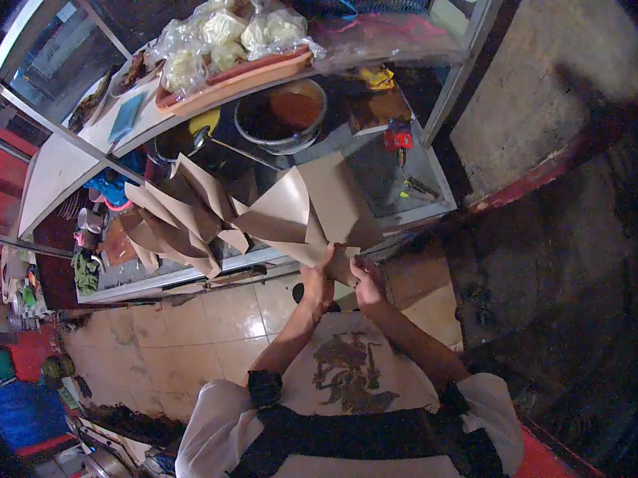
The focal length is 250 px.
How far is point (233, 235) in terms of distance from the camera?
0.632 metres

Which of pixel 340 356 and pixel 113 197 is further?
pixel 113 197

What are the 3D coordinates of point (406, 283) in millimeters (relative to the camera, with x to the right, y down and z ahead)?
(528, 269, 1407)

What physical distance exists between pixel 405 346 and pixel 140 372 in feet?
7.099

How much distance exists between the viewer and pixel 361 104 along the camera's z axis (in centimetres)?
66.7

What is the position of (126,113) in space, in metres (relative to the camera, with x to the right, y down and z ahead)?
(-0.404, -0.259, 0.344)

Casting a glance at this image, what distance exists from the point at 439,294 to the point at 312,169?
1.164m

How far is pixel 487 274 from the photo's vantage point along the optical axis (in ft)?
4.304

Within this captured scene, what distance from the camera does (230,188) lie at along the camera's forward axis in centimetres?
58.0

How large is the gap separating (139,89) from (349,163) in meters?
0.568

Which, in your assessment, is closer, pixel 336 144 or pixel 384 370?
pixel 384 370

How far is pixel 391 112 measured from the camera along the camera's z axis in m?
0.651

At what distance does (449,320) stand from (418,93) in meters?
1.232

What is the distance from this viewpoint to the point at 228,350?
1.472 metres

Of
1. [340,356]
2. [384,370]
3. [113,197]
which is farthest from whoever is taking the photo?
[113,197]

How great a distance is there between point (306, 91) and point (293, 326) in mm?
599

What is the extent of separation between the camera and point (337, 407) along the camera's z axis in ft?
0.840

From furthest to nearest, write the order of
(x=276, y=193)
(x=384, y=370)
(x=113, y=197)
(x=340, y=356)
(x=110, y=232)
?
1. (x=110, y=232)
2. (x=113, y=197)
3. (x=276, y=193)
4. (x=340, y=356)
5. (x=384, y=370)

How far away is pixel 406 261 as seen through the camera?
1357 millimetres

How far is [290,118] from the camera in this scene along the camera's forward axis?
0.612 meters

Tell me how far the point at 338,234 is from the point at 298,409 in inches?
16.59

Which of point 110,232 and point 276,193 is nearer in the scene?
point 276,193

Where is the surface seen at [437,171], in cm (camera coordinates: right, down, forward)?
(32.9, -18.6, 60.9)
